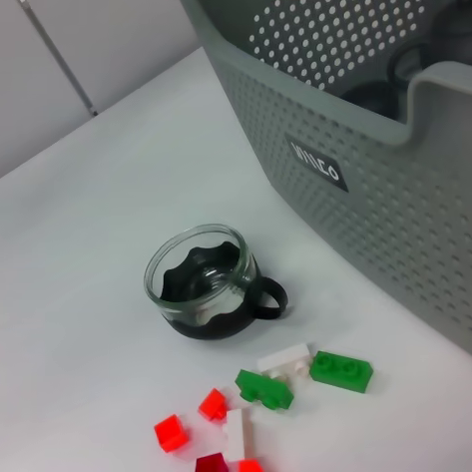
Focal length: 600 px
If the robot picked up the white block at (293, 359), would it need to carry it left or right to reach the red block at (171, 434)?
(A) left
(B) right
(A)
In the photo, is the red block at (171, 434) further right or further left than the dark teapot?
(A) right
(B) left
(B)
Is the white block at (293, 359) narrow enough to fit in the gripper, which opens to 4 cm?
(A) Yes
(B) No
(A)
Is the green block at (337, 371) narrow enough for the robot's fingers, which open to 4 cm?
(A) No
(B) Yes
(B)
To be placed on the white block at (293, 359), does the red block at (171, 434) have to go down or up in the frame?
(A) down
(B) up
(B)
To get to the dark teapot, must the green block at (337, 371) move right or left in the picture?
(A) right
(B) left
(A)
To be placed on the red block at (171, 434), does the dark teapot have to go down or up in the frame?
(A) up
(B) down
(B)
